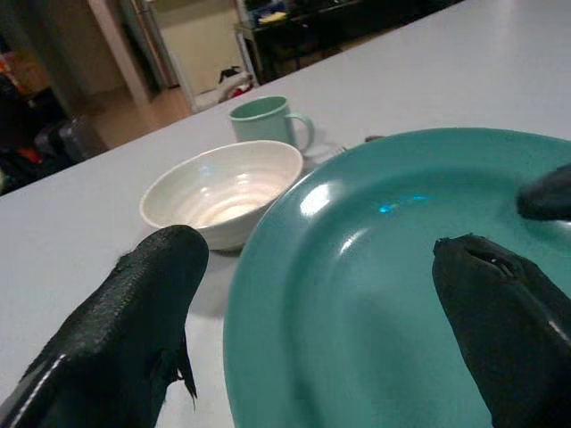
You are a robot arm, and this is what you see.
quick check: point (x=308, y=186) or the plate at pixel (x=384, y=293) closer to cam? plate at pixel (x=384, y=293)
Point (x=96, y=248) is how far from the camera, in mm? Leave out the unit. 400
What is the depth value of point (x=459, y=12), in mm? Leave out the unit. 883
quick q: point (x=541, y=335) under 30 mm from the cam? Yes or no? No.
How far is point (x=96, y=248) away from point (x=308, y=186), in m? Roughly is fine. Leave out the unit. 0.29
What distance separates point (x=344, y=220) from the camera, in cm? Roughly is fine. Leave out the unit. 22
